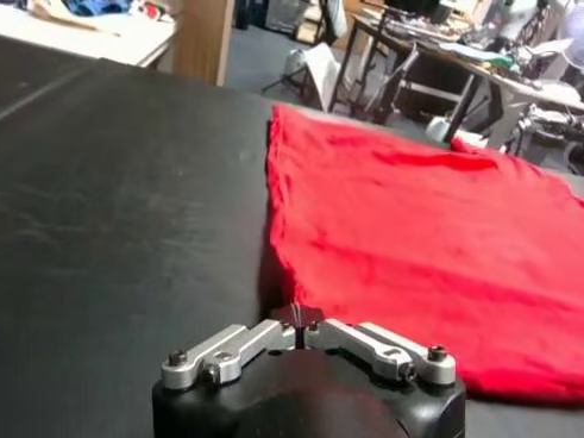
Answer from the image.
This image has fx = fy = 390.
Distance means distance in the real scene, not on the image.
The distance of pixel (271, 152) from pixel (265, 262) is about 18.0 cm.
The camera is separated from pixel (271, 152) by 43.7 cm.
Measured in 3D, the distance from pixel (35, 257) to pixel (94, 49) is 51.4 cm.
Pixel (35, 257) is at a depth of 23.4 cm.
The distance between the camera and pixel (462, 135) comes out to 279.1 cm.
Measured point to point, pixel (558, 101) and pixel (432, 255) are 155.3 cm apart.
